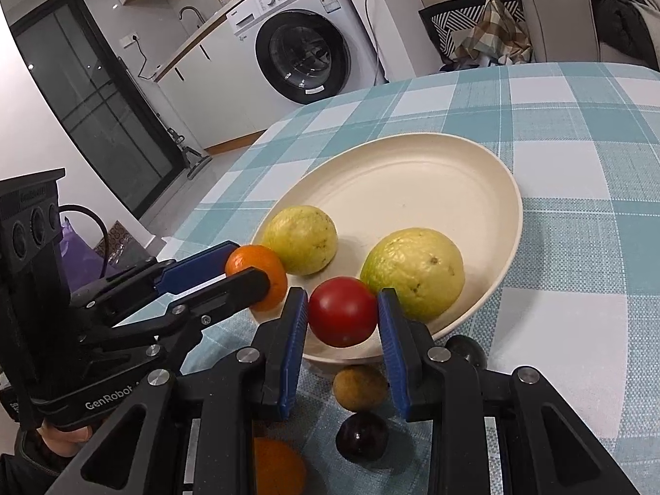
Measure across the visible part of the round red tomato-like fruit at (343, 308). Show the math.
True size ≈ 3.1 cm
Opposite edges: (343, 276), (343, 348)
Apparent size = 348 − 276 = 72 px
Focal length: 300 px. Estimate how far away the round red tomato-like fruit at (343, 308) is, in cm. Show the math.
Depth = focal length × true size / apparent size = 300 × 3.1 / 72 = 12.9 cm
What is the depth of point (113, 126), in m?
1.70
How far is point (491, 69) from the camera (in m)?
0.34
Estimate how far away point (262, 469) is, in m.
0.10
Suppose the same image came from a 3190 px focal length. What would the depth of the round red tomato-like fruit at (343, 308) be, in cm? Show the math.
Depth = focal length × true size / apparent size = 3190 × 3.1 / 72 = 137.3 cm
